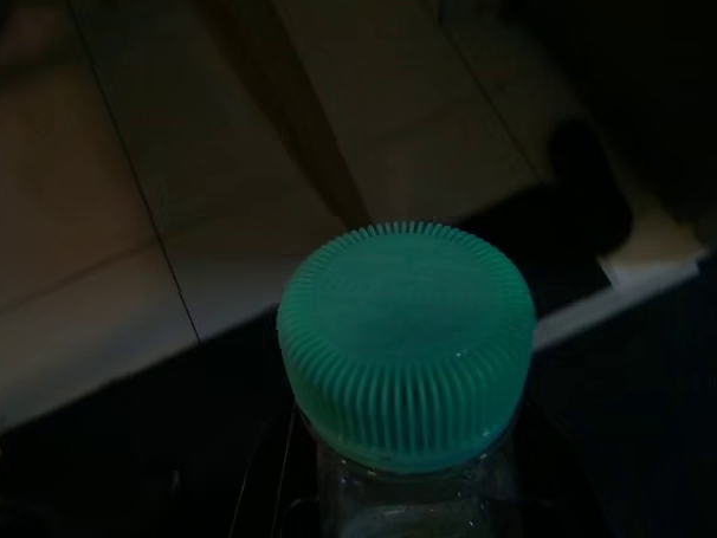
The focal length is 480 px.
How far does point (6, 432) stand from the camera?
0.63 meters

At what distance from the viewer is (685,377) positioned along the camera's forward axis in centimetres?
59.3

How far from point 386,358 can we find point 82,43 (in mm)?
1010

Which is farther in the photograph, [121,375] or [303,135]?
[121,375]

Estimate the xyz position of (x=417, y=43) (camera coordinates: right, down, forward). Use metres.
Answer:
(0.096, -0.369, 0.770)

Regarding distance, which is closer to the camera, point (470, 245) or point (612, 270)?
point (470, 245)

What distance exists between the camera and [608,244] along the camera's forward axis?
63.6 cm

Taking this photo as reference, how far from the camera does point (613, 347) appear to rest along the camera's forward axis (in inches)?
23.90

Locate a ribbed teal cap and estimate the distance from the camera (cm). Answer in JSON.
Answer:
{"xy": [406, 337], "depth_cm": 6.3}

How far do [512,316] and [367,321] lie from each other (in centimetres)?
2.0

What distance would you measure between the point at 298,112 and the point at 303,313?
0.30 metres

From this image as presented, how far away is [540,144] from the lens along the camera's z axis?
69.0 cm

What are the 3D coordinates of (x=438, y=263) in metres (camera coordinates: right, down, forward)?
(0.012, -0.001, 0.071)

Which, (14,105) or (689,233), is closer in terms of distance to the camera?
(689,233)

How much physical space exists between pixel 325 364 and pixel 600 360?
0.64m

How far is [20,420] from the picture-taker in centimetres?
63.4

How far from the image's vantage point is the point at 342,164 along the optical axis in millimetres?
418

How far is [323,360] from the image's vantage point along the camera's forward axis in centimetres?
6.3
